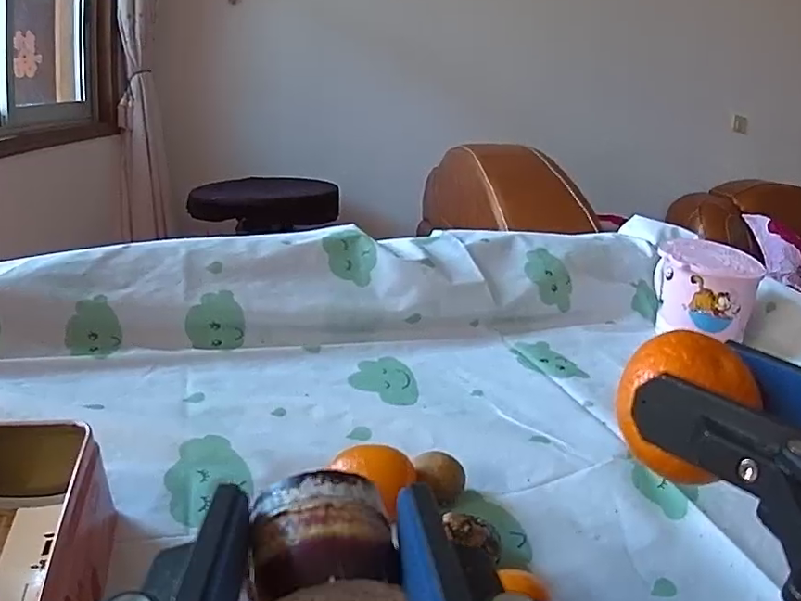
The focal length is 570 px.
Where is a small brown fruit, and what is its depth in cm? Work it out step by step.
Position in the image: (438, 469)
Edges: (425, 452), (459, 497)
Size in pixels = sqrt((459 - 425)^2 + (497 - 452)^2) = 56 px
Real size ≈ 2.7 cm
Distance = focal length * real size / size in pixels = 570 * 2.7 / 56 = 27.5 cm
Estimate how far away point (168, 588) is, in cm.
8.3
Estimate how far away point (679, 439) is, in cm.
11.8
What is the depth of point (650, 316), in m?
0.47
